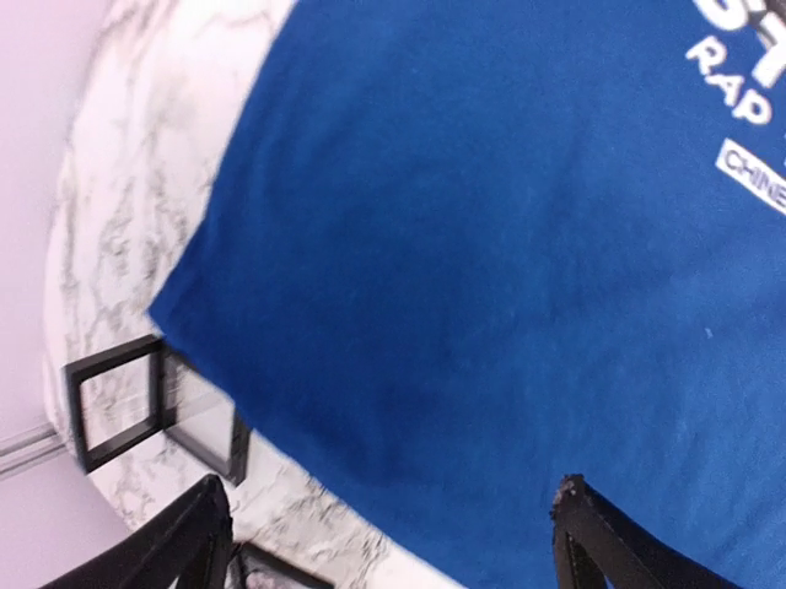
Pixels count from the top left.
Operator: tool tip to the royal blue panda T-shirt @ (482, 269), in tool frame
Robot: Shift 0.033 meters to the right, 0.030 meters up and 0.076 meters forward.
